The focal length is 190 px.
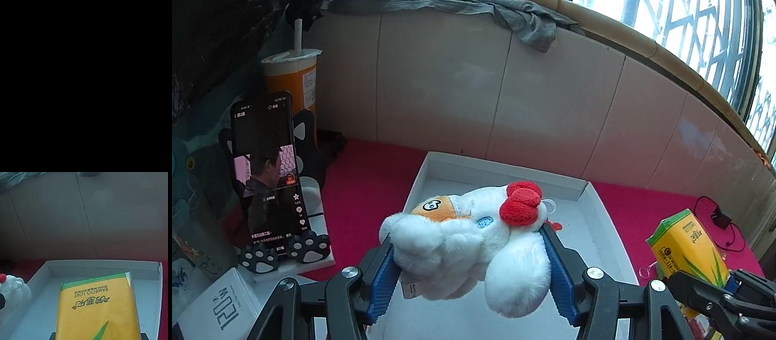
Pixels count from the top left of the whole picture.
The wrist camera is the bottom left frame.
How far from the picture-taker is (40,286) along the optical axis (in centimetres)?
39.7

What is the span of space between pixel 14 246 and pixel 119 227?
1.080ft

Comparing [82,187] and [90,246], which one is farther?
[90,246]

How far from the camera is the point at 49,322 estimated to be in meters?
0.313

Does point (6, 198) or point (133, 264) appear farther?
point (6, 198)

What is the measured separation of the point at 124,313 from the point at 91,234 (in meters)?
0.345

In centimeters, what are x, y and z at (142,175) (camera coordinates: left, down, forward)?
(-10.9, -15.9, 32.3)

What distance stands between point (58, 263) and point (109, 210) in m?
0.161

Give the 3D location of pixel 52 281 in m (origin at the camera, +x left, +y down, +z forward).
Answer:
(0.072, 0.058, 0.418)

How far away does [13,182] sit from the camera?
1.366 ft

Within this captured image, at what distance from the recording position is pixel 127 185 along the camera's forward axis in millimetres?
344

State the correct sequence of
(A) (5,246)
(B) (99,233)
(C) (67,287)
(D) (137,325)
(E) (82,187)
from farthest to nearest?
(A) (5,246), (B) (99,233), (E) (82,187), (C) (67,287), (D) (137,325)

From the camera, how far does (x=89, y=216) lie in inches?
16.16

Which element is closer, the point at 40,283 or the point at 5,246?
the point at 40,283

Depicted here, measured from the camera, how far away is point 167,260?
0.390m

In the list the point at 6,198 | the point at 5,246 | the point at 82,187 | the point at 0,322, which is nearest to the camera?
the point at 0,322

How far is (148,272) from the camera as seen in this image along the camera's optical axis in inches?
13.22

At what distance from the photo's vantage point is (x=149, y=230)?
1.233 ft

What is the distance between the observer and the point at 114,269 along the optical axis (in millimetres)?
365

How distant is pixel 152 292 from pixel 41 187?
336mm

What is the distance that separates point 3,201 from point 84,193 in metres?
0.237

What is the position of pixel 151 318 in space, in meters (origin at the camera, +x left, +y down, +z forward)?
(-0.106, 0.096, 0.263)

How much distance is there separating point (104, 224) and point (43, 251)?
0.648 feet
